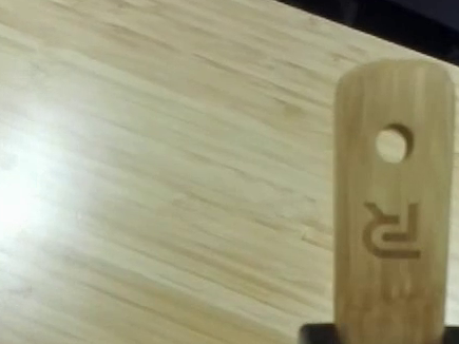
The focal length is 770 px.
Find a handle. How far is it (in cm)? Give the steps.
Position in the image: (394, 260)
Endpoints: (333, 293), (445, 294)
Size in pixels = √((445 − 333)² + (294 − 293)²) = 112 px
Actual size ≈ 2.3 cm
Distance = focal length × actual size ÷ size in pixels = 770 × 2.3 ÷ 112 = 15.8 cm
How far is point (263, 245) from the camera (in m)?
0.351
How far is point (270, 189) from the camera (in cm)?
35.8
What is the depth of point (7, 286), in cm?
34.3
